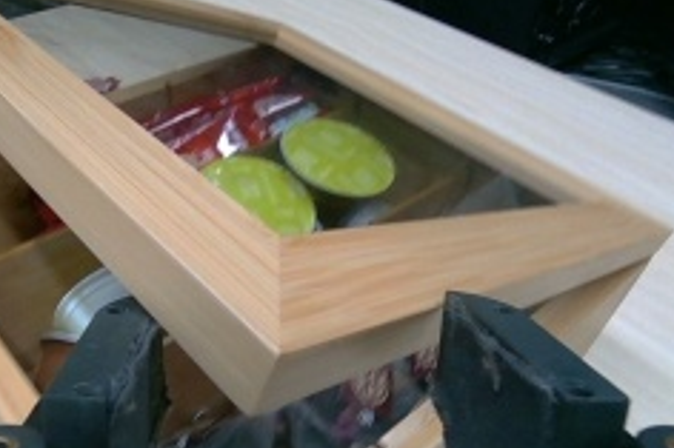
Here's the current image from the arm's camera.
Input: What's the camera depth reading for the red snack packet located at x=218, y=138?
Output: Roughly 28 centimeters from the viewpoint.
